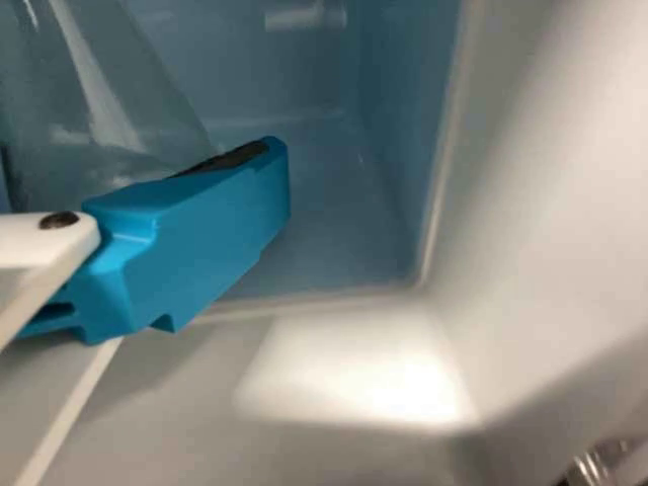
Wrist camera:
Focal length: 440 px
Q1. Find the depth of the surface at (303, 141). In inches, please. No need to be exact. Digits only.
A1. 9

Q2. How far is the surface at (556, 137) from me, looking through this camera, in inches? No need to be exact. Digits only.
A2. 3

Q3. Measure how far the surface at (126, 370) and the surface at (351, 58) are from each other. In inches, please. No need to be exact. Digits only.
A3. 7

